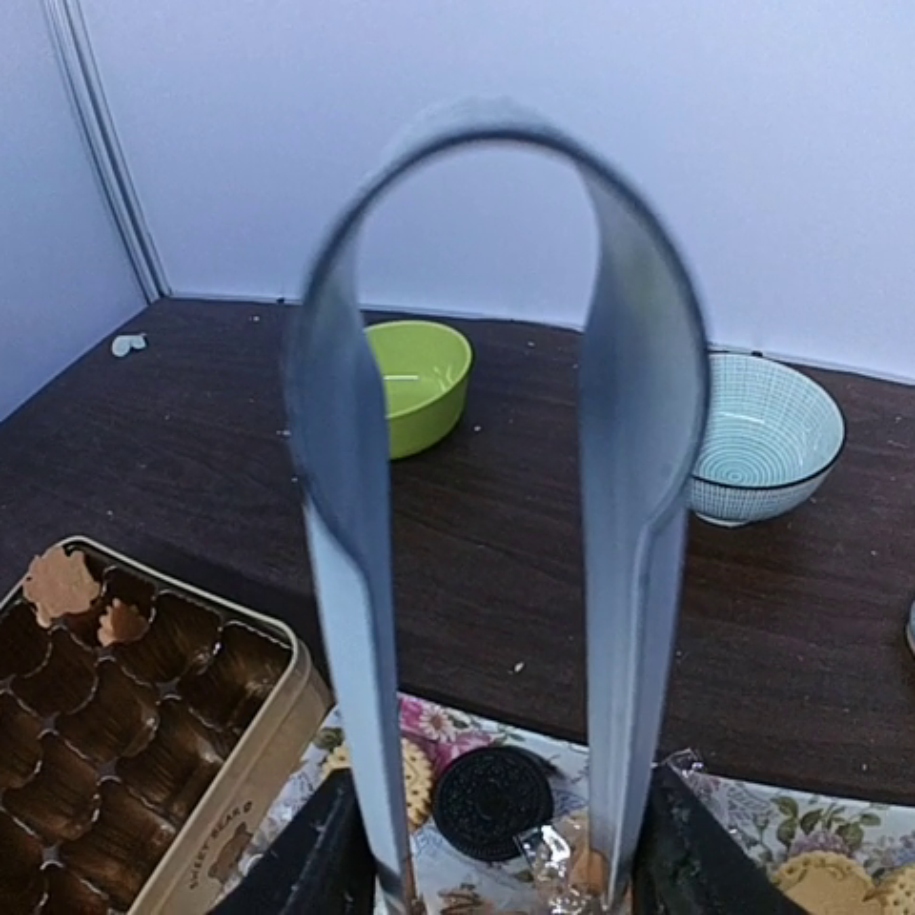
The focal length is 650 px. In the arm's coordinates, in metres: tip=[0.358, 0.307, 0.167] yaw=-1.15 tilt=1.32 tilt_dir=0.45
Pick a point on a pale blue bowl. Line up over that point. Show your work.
Pale blue bowl: pixel (776, 429)
Spot straight below the gripper: below the picture
Error right in the picture: about 0.141 m
Error up in the picture: about 0.235 m
Picture right, in the arm's axes = (cos(yaw), sin(yaw)) = (cos(-1.15), sin(-1.15)) = (0.408, -0.913)
Picture up, in the arm's axes = (-sin(yaw), cos(yaw)) = (0.913, 0.408)
Move = error right * picture right + error up * picture up = 0.141 * (0.408, -0.913) + 0.235 * (0.913, 0.408) = (0.272, -0.033) m
Target = tip + move = (0.358, 0.307) + (0.272, -0.033) = (0.630, 0.274) m
Distance to move = sqrt(0.272^2 + (-0.033)^2) = 0.274 m
Lined up to begin with (within 0.02 m)? 0.274 >= 0.02, so no
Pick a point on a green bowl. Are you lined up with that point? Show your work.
Green bowl: pixel (426, 357)
Spot straight below the gripper: below the picture
Error right in the picture: about -0.063 m
Error up in the picture: about 0.342 m
Picture right, in the arm's axes = (cos(yaw), sin(yaw)) = (cos(-1.15), sin(-1.15)) = (0.408, -0.913)
Picture up, in the arm's axes = (-sin(yaw), cos(yaw)) = (0.913, 0.408)
Move = error right * picture right + error up * picture up = -0.063 * (0.408, -0.913) + 0.342 * (0.913, 0.408) = (0.287, 0.197) m
Target = tip + move = (0.358, 0.307) + (0.287, 0.197) = (0.645, 0.504) m
Distance to move = sqrt(0.287^2 + 0.197^2) = 0.348 m
Lined up (within 0.02 m)? 0.348 >= 0.02, so no
